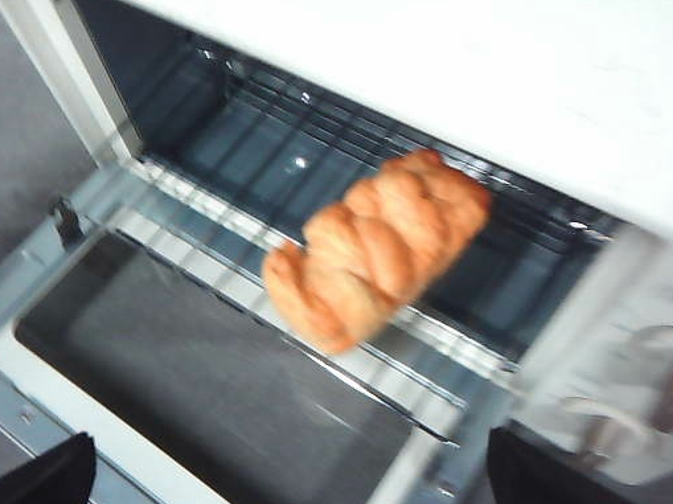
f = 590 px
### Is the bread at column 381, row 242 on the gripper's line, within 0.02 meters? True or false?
false

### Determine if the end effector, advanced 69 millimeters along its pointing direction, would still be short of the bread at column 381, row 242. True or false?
true

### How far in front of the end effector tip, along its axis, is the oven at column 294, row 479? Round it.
approximately 17 centimeters

